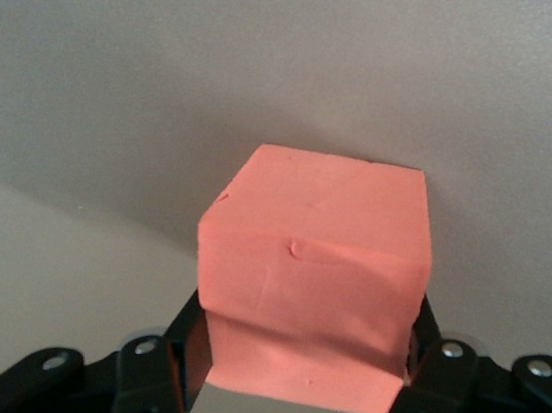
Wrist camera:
open gripper how much for the orange block in meters? Round it.
Answer: Best guess: 0.06 m.
